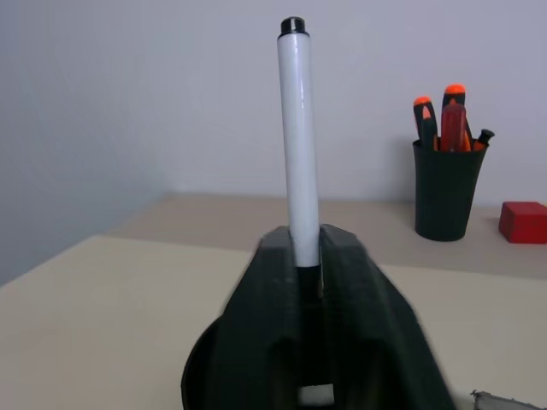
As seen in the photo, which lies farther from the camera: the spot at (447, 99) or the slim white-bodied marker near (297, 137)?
spot at (447, 99)
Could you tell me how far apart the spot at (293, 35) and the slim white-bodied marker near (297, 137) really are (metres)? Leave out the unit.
0.03
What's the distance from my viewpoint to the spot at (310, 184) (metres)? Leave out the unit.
0.09
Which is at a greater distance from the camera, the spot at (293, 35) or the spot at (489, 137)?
spot at (489, 137)
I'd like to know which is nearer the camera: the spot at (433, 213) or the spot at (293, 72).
spot at (293, 72)
